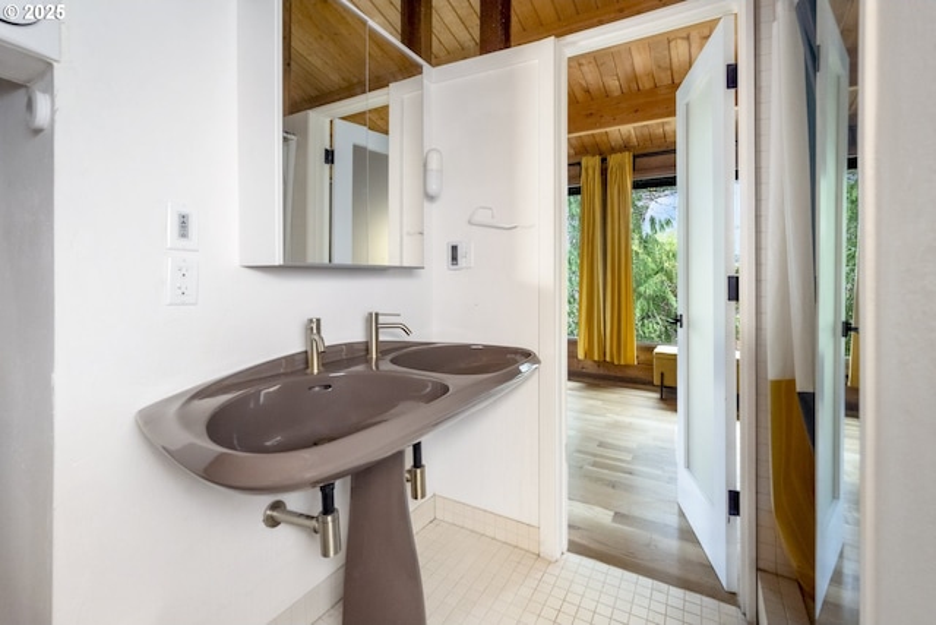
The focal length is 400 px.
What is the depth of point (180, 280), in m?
0.965
